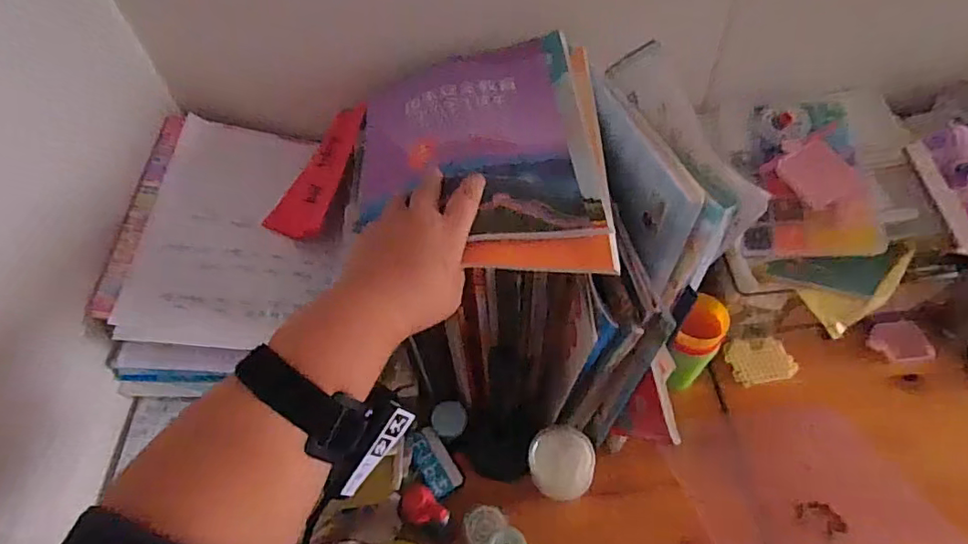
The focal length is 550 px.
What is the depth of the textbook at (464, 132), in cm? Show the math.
Edge pixels: (354, 195), (607, 193)
Actual span ≈ 22.0 cm
Span in pixels = √((607 - 354)² + (195 - 193)²) = 253 px
Distance = focal length × actual span / span in pixels = 550 × 22.0 / 253 = 47.8 cm
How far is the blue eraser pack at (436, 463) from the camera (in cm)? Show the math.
Edge pixels: (412, 433), (452, 492)
Actual span ≈ 7.9 cm
Span in pixels = √((452 - 412)² + (492 - 433)²) = 71 px
Distance = focal length × actual span / span in pixels = 550 × 7.9 / 71 = 61.2 cm
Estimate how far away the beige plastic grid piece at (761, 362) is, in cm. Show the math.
Edge pixels: (725, 362), (796, 362)
Actual span ≈ 8.4 cm
Span in pixels = 796 - 725 = 71 px
Distance = focal length × actual span / span in pixels = 550 × 8.4 / 71 = 65.1 cm
